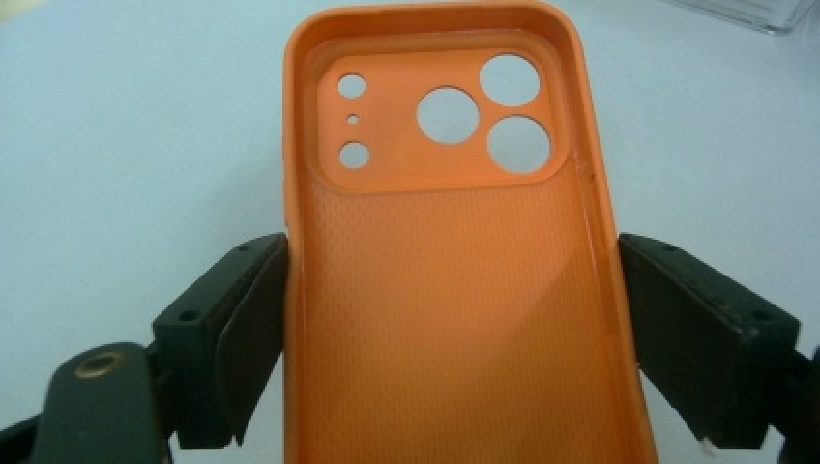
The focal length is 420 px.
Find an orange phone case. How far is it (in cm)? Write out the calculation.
Position in the image: (459, 354)
Endpoints: (291, 232), (614, 232)
Size in the image = 614 − 291 = 323 px
Actual size ≈ 6.7 cm
Depth = focal length × actual size / size in the image = 420 × 6.7 / 323 = 8.7 cm
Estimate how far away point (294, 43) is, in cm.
9.4
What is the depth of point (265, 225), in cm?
16.9
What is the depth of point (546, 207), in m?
0.094
